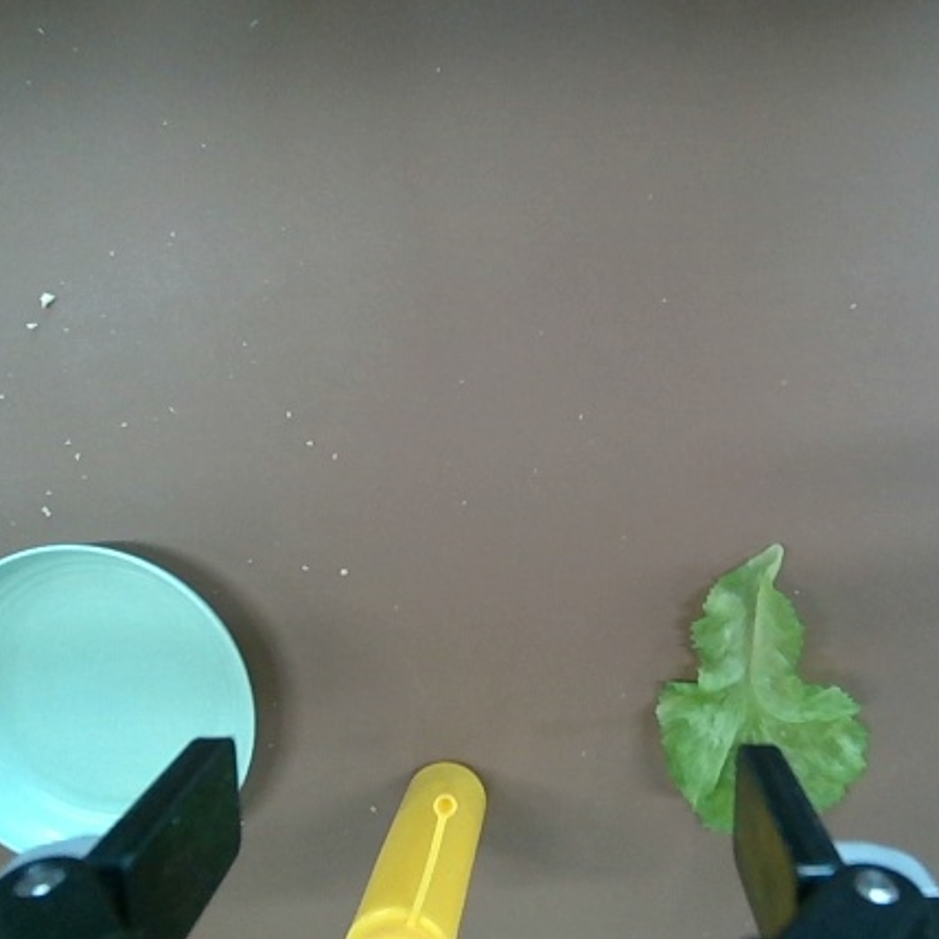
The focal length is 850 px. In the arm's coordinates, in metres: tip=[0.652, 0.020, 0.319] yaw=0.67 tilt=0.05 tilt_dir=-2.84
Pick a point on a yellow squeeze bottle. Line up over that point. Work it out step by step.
Yellow squeeze bottle: pixel (406, 922)
Going straight down, the gripper lands at: (554, 505)
Offset right in the image ≈ -0.061 m
Offset up in the image ≈ -0.162 m
Image right, in the arm's axes = (cos(yaw), sin(yaw)) = (cos(0.67), sin(0.67)) = (0.784, 0.621)
Image up, in the arm's axes = (-sin(yaw), cos(yaw)) = (-0.621, 0.784)
Move = offset right * image right + offset up * image up = -0.061 * (0.784, 0.621) + (-0.162) * (-0.621, 0.784) = (0.053, -0.165) m
Target = tip + move = (0.652, 0.020) + (0.053, -0.165) = (0.705, -0.145) m
Length of the move = sqrt(0.053^2 + (-0.165)^2) = 0.173 m
Lined up already (within 0.02 m)? 0.173 >= 0.02, so no
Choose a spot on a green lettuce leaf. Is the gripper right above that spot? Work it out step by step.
Green lettuce leaf: pixel (747, 697)
Going straight down, the gripper lands at: (554, 505)
Offset right in the image ≈ 0.109 m
Offset up in the image ≈ -0.108 m
Image right, in the arm's axes = (cos(yaw), sin(yaw)) = (cos(0.67), sin(0.67)) = (0.784, 0.621)
Image up, in the arm's axes = (-sin(yaw), cos(yaw)) = (-0.621, 0.784)
Move = offset right * image right + offset up * image up = 0.109 * (0.784, 0.621) + (-0.108) * (-0.621, 0.784) = (0.153, -0.017) m
Target = tip + move = (0.652, 0.020) + (0.153, -0.017) = (0.805, 0.003) m
Length of the move = sqrt(0.153^2 + (-0.017)^2) = 0.154 m
Lined up (within 0.02 m)? 0.154 >= 0.02, so no
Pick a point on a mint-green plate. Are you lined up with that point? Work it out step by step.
Mint-green plate: pixel (75, 664)
Going straight down, the gripper lands at: (554, 505)
Offset right in the image ≈ -0.283 m
Offset up in the image ≈ -0.093 m
Image right, in the arm's axes = (cos(yaw), sin(yaw)) = (cos(0.67), sin(0.67)) = (0.784, 0.621)
Image up, in the arm's axes = (-sin(yaw), cos(yaw)) = (-0.621, 0.784)
Move = offset right * image right + offset up * image up = -0.283 * (0.784, 0.621) + (-0.093) * (-0.621, 0.784) = (-0.164, -0.249) m
Target = tip + move = (0.652, 0.020) + (-0.164, -0.249) = (0.488, -0.229) m
Length of the move = sqrt((-0.164)^2 + (-0.249)^2) = 0.298 m
Lined up (within 0.02 m)? 0.298 >= 0.02, so no
